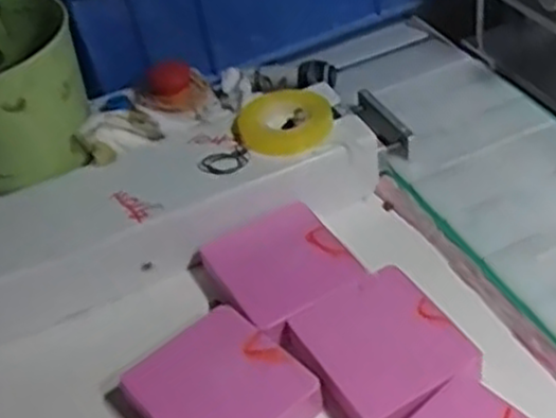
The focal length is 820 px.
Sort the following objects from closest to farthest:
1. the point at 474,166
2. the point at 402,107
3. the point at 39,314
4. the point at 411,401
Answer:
the point at 411,401, the point at 39,314, the point at 474,166, the point at 402,107

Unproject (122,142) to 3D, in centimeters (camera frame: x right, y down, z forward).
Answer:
(-9.8, -4.2, 52.5)

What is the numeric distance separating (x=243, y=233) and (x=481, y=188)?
0.15m

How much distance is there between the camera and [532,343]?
1.332 feet

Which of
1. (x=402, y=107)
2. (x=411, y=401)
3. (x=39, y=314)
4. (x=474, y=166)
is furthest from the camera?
(x=402, y=107)

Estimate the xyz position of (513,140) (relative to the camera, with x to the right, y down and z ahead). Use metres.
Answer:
(0.152, -0.044, 0.522)

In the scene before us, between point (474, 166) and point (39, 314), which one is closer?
point (39, 314)

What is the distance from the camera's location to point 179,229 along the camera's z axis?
1.532 ft

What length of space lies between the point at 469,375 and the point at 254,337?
10.8 cm

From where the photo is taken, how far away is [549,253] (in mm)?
441

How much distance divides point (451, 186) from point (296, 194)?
97mm

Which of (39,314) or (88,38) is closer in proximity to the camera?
(39,314)

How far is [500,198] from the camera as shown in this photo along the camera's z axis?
1.581 feet

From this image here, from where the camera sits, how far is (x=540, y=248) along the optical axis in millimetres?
445

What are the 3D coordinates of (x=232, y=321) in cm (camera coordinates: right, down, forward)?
(-2.3, 5.8, 41.9)

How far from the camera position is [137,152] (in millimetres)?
511

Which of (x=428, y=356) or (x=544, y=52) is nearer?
(x=428, y=356)

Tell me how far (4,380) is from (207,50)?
0.29 m

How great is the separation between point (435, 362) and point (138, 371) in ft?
0.48

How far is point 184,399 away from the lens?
387 millimetres

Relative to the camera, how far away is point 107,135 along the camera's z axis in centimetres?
51.5

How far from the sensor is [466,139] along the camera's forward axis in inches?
20.80

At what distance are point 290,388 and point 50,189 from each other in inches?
8.05
